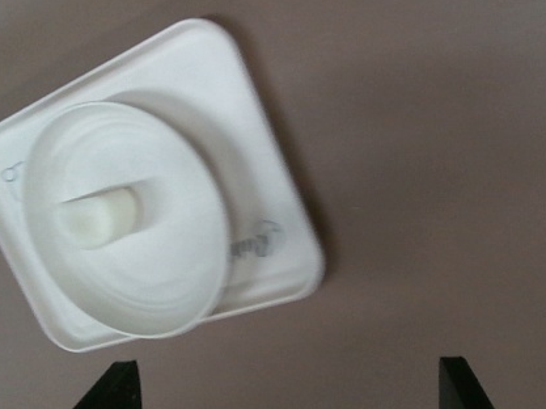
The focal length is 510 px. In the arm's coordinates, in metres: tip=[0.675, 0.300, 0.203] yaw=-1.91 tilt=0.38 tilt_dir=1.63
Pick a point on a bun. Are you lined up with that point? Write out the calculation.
Bun: pixel (100, 218)
Where the gripper would land: (406, 196)
Offset right in the image ≈ -0.241 m
Offset up in the image ≈ -0.030 m
Image right, in the arm's axes = (cos(yaw), sin(yaw)) = (cos(-1.91), sin(-1.91)) = (-0.333, -0.943)
Image up, in the arm's axes = (-sin(yaw), cos(yaw)) = (0.943, -0.333)
Move = offset right * image right + offset up * image up = -0.241 * (-0.333, -0.943) + (-0.030) * (0.943, -0.333) = (0.052, 0.237) m
Goal = tip + move = (0.675, 0.300) + (0.052, 0.237) = (0.727, 0.537) m
Distance to move = sqrt(0.052^2 + 0.237^2) = 0.243 m
Lined up (within 0.02 m)? 0.243 >= 0.02, so no
